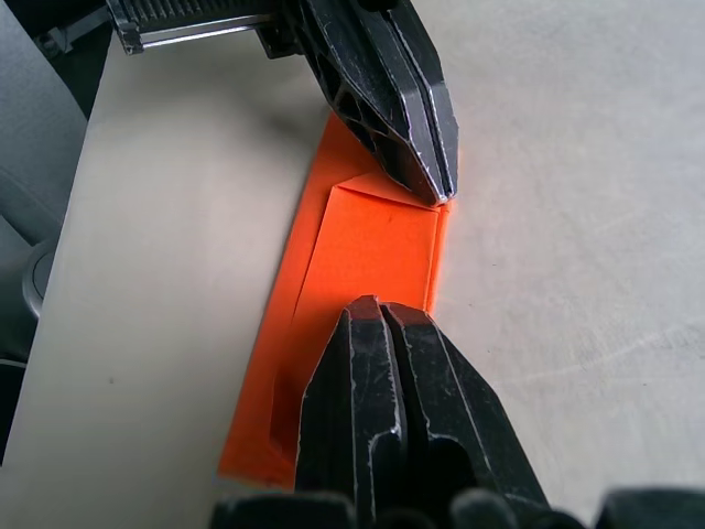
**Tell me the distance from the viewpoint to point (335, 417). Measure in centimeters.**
About 6.1 centimeters

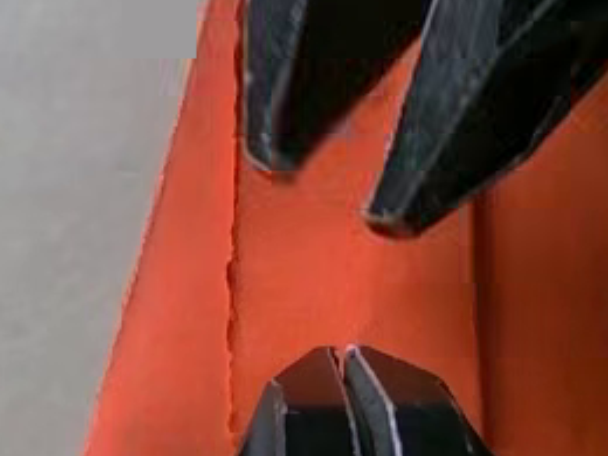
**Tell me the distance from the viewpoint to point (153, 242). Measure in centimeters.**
About 12.0 centimeters

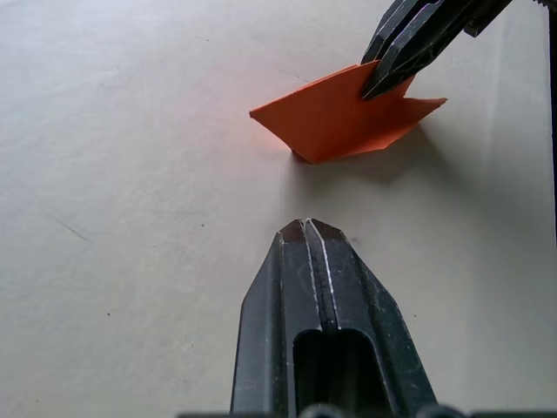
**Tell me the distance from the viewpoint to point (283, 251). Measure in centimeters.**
About 7.3 centimeters

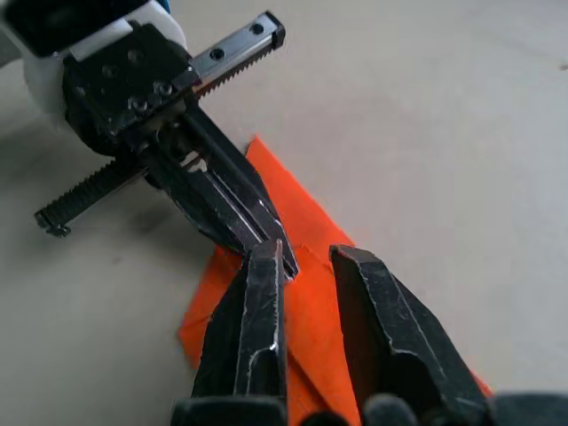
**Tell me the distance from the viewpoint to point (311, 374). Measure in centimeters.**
About 11.9 centimeters

